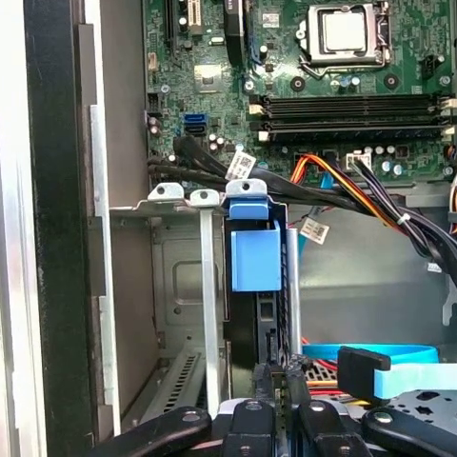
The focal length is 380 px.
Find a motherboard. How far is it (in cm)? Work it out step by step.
Location: (272, 80)
Edge pixels: (148, 92), (451, 92)
Size in pixels = 451 - 148 = 303 px
True size ≈ 24.3 cm
Depth = focal length * true size / size in pixels = 380 * 24.3 / 303 = 30.5 cm
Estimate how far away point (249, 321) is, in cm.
16.7
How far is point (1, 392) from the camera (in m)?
0.320
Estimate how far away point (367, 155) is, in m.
0.279
